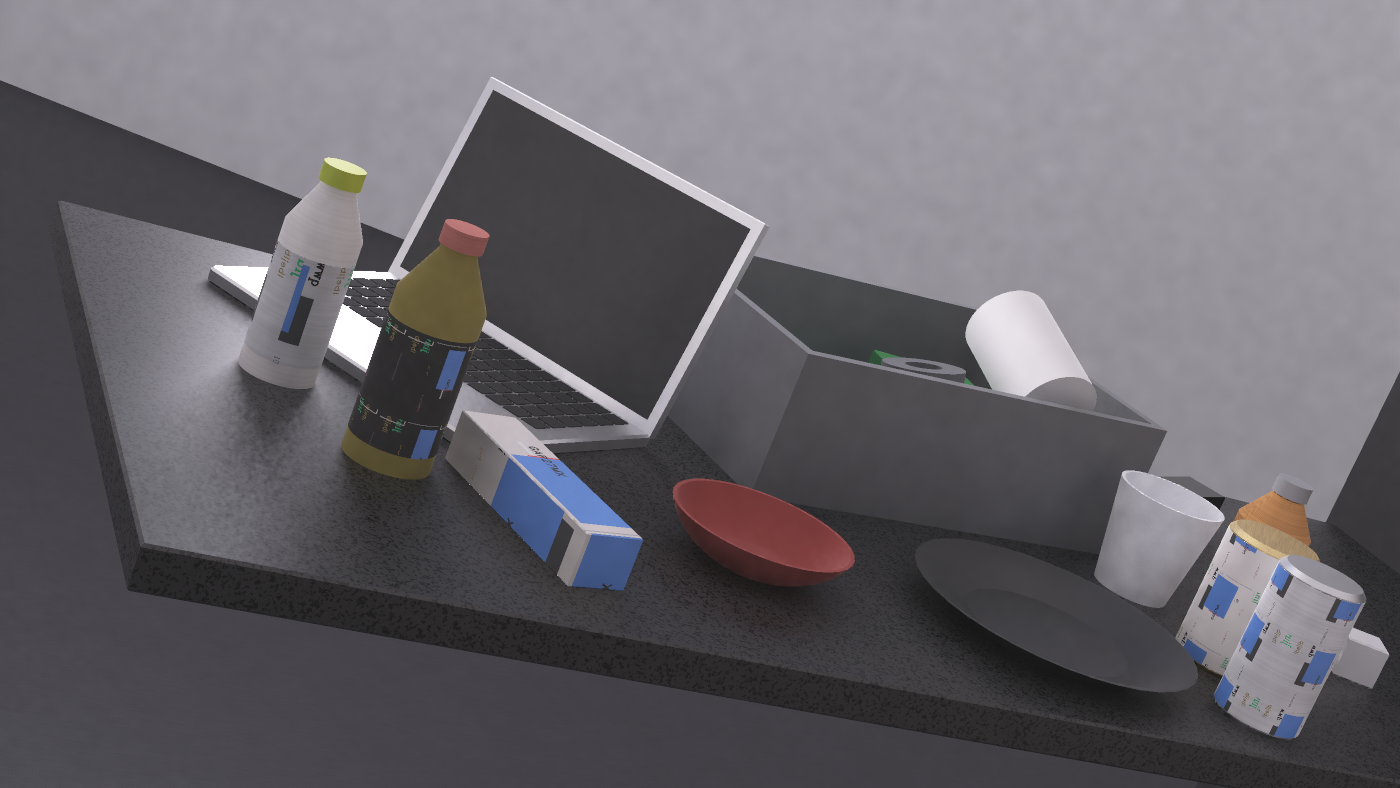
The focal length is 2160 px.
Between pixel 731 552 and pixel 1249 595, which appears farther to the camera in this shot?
pixel 1249 595

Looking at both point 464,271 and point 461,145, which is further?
point 461,145

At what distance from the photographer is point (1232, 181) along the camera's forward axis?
452.6cm

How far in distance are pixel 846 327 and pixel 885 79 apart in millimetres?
2686

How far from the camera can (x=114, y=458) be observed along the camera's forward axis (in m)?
1.29

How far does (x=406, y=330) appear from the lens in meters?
1.38

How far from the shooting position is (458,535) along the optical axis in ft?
4.43

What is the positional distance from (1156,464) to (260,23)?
2156 mm

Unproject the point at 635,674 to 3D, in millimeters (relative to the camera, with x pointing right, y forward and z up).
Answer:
(-39, 1316, -171)

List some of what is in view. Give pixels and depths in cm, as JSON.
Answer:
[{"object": "laptop", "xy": [562, 276], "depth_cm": 171.2}, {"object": "box", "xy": [544, 501], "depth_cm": 136.9}]

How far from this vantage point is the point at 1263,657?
1.55 metres

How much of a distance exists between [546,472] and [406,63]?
3352mm

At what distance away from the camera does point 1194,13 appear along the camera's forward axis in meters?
4.45

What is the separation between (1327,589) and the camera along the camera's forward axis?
1524 mm

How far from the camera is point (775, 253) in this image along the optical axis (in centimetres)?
465.5

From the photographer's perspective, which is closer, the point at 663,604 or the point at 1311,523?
the point at 663,604

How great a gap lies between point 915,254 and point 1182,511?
286.4cm

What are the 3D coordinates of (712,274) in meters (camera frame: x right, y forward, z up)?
(0.010, 1.645, 0.091)
